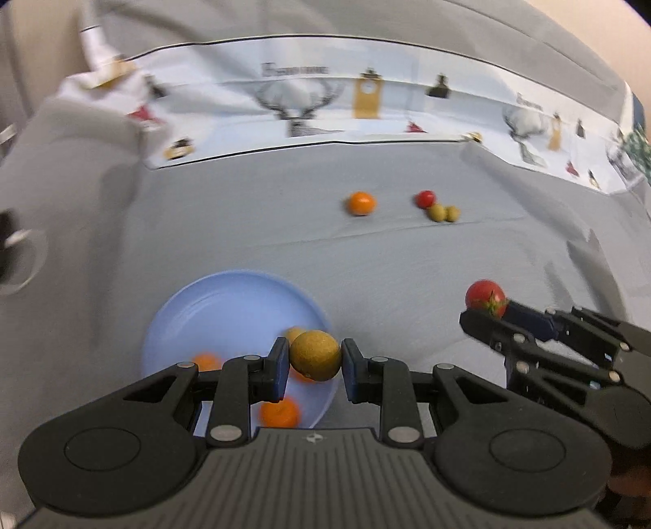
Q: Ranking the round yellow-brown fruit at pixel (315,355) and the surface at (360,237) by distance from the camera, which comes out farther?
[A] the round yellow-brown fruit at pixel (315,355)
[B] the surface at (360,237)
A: [B] the surface at (360,237)
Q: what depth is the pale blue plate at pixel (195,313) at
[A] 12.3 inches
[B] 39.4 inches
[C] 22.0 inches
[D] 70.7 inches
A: [A] 12.3 inches
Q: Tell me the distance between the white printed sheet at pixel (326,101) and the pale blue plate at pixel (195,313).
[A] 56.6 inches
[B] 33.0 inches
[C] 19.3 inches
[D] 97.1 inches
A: [C] 19.3 inches
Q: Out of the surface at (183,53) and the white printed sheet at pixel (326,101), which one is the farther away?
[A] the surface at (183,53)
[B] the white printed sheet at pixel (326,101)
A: [B] the white printed sheet at pixel (326,101)
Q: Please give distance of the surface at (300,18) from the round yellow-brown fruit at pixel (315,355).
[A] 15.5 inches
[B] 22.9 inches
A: [B] 22.9 inches
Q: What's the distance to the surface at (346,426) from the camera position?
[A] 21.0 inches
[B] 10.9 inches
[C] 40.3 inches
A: [B] 10.9 inches
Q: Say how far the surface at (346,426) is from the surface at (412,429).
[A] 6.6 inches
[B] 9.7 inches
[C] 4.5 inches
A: [B] 9.7 inches
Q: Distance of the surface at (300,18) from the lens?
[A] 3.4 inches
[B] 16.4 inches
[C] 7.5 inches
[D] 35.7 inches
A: [B] 16.4 inches
